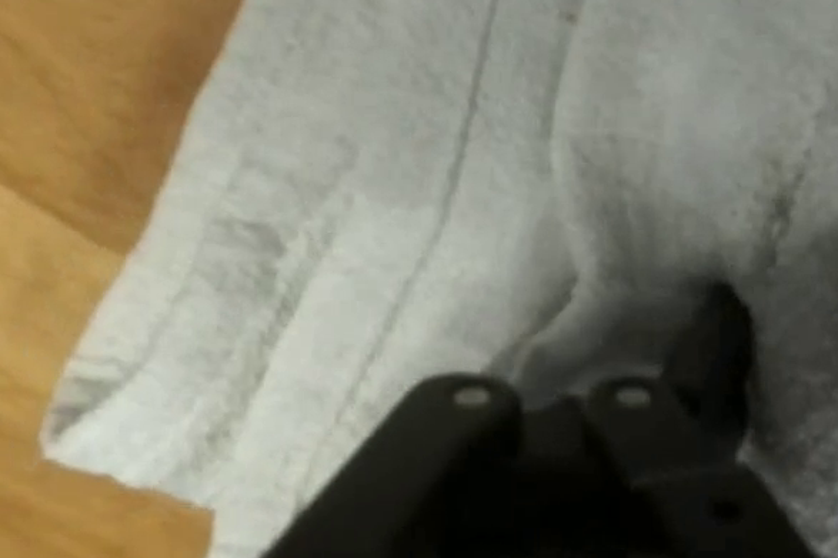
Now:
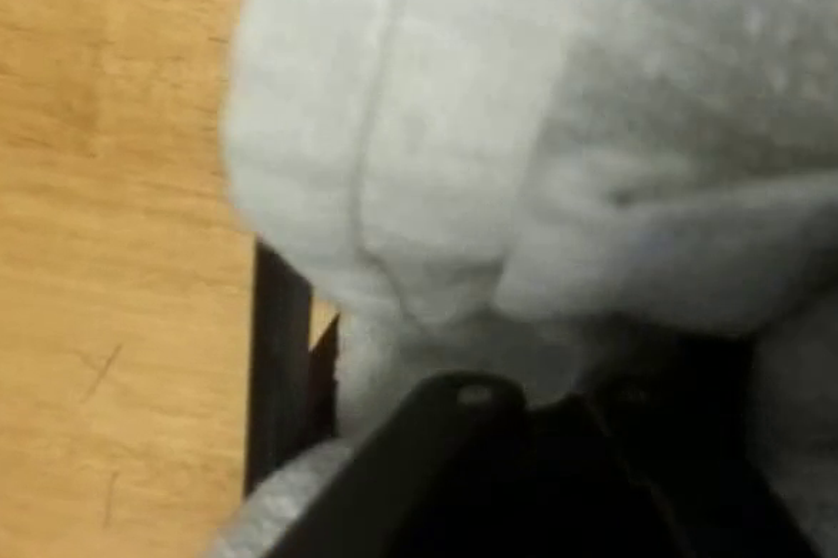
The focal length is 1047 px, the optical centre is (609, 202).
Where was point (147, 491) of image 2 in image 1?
out of view
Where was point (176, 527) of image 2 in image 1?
out of view
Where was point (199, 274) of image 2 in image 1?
out of view
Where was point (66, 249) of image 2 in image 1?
out of view
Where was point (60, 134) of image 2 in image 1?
out of view
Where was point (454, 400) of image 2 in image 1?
on the gripper
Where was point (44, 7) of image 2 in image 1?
out of view
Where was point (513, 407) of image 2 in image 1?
on the gripper
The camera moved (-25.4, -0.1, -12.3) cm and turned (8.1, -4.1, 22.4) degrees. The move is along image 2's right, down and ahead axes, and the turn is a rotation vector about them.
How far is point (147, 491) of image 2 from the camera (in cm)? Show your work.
Same point in image 1: out of view, so can't triangulate
Depth by eye ≈ 29.4 cm
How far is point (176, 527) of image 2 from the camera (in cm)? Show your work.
Same point in image 1: out of view, so can't triangulate
Depth by eye ≈ 29.6 cm
